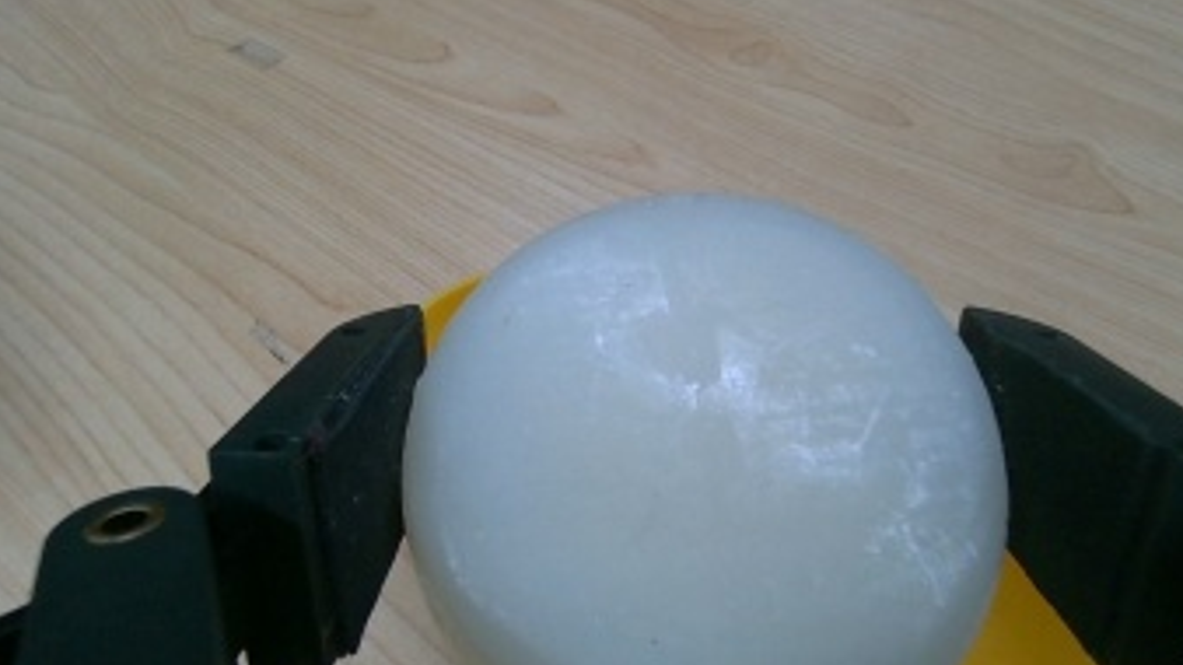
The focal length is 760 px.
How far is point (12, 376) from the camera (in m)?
0.211
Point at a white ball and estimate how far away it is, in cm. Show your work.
Location: (705, 488)
Opposite edges: (404, 472), (1002, 472)
Size in pixels = 1002 - 404 = 598 px
Physical size ~ 6.3 cm
Depth = focal length * physical size / size in pixels = 760 * 6.3 / 598 = 8.0 cm
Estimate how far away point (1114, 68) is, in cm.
24.6
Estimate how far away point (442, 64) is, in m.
0.265
